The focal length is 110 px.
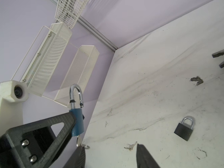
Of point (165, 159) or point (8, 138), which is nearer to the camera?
point (8, 138)

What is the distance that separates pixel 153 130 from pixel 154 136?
1.6cm

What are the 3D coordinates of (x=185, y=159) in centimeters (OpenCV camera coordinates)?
(16.8, 16.1, 25.8)

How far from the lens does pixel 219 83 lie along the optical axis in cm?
27.3

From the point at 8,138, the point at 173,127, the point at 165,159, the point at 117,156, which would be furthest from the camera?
the point at 117,156

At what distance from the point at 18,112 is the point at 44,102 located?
461mm

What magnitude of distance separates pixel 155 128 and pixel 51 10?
0.742 metres

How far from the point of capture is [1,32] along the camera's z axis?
1.657 feet

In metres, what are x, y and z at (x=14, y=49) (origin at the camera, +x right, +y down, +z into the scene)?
(-0.461, -0.154, 0.528)

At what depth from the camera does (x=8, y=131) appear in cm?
13.3

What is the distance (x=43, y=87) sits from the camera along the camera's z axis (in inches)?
19.53

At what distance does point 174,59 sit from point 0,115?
464 millimetres

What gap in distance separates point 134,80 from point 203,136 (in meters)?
0.307

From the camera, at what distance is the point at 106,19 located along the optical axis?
65.7 centimetres

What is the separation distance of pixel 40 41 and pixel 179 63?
2.121ft

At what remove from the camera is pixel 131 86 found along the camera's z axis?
0.518 metres

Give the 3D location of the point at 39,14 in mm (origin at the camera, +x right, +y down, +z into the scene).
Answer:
(-382, -341, 593)

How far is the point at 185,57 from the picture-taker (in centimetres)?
37.0

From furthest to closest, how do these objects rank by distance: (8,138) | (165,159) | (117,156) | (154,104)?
1. (117,156)
2. (154,104)
3. (165,159)
4. (8,138)

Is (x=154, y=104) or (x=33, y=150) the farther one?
(x=154, y=104)

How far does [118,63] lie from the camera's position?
2.301 feet

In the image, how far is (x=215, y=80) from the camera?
0.280m

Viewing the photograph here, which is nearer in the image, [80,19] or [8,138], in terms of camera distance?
[8,138]
